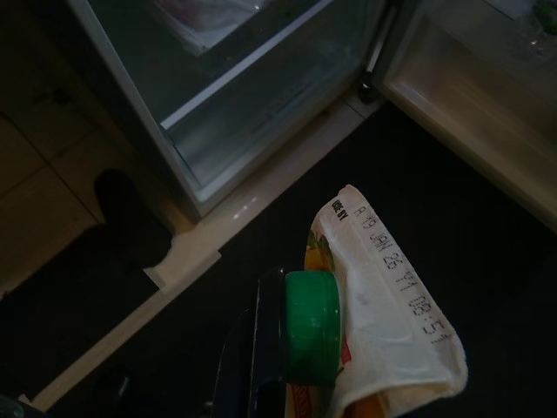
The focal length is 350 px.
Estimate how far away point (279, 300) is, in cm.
8.9
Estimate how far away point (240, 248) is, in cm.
69.0
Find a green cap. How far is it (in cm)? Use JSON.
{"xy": [312, 291], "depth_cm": 9.1}
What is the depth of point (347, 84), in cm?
78.7
